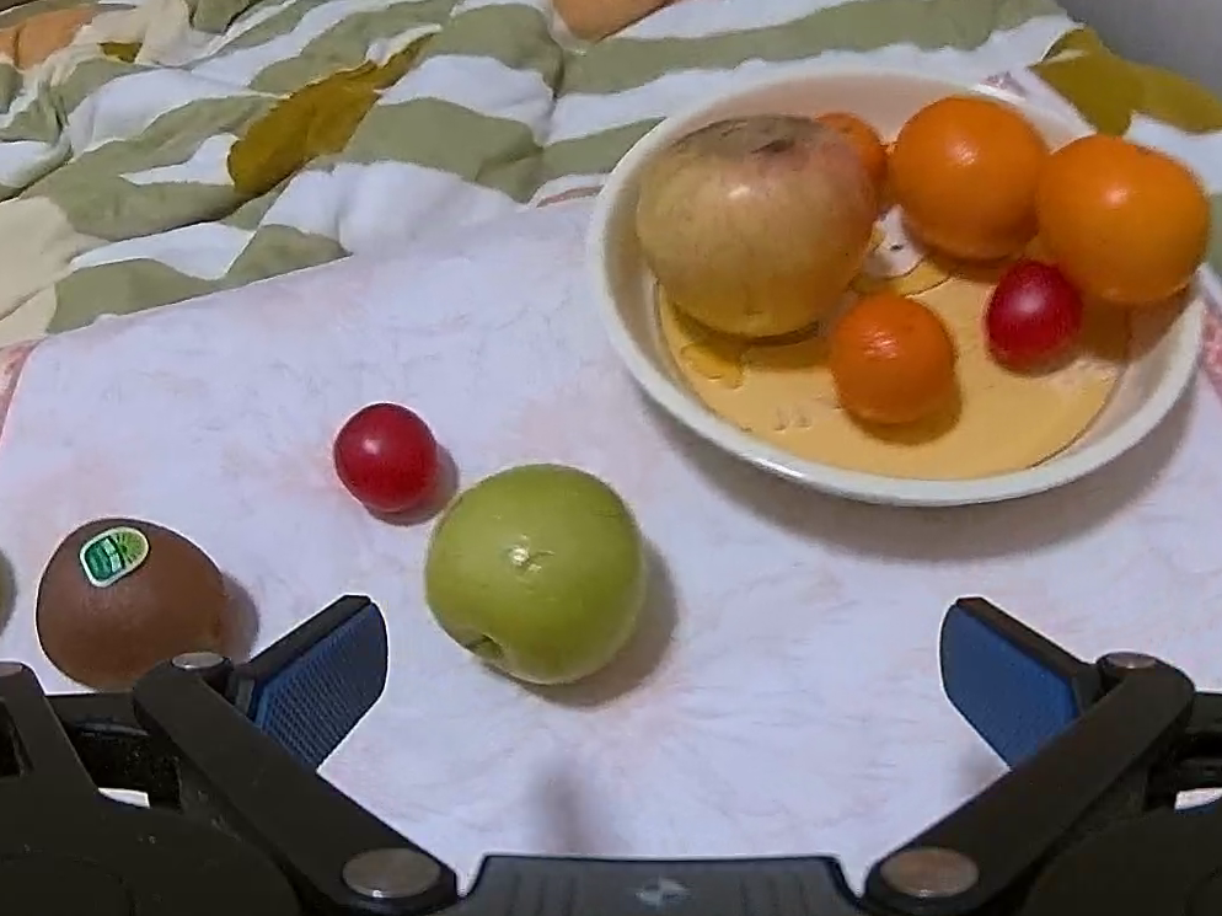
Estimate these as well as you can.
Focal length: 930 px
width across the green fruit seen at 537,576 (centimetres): 5.4
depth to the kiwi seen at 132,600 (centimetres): 21.4
